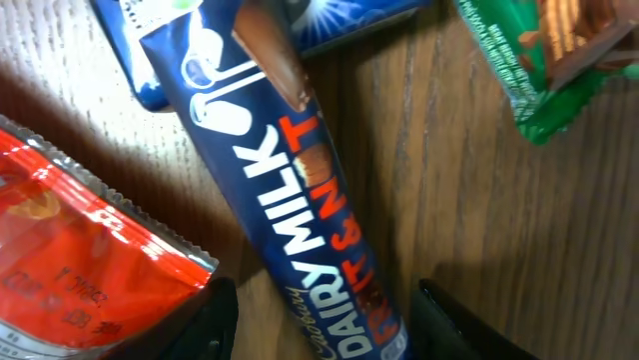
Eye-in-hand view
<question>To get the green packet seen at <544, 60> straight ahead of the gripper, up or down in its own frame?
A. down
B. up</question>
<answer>B.</answer>
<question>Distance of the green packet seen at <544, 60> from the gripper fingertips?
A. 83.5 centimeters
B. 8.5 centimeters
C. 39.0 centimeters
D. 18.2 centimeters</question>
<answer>B.</answer>
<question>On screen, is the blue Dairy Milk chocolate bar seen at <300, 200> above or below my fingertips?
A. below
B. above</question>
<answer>B.</answer>
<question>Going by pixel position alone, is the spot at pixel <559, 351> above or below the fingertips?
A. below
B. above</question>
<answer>A.</answer>
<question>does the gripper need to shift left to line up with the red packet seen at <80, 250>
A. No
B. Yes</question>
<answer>B.</answer>
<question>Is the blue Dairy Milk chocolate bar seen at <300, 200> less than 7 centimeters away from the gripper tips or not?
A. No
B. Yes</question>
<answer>B.</answer>
